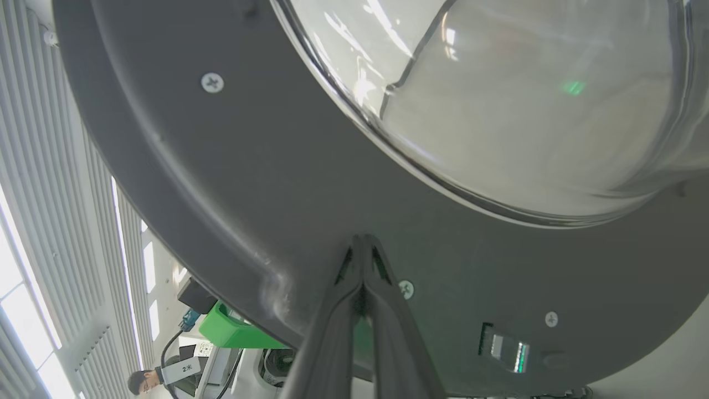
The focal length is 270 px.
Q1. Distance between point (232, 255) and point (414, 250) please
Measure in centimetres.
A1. That's roughly 6.8cm.

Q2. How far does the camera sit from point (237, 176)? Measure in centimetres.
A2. Somewhere near 9.7cm.

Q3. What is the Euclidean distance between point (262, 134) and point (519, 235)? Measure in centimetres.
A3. Best guess: 12.2cm.

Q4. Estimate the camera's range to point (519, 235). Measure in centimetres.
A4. Maybe 12.5cm.

